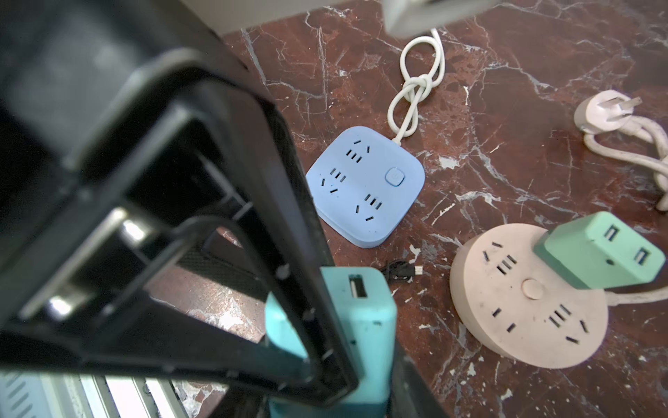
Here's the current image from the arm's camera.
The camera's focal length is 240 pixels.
Operator: For a vector drawn from the blue square socket block at (365, 179) to the teal plug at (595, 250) in image coordinates, does its horizontal component point left or right?
Robot: right
Operator: Does hugging the right side of the frame give more or less clearance from the teal plug than hugging the left side?
Robot: less
Operator: If this photo were flipped upside down, would the teal plug appear above the blue square socket block at (365, 179)?
Robot: yes
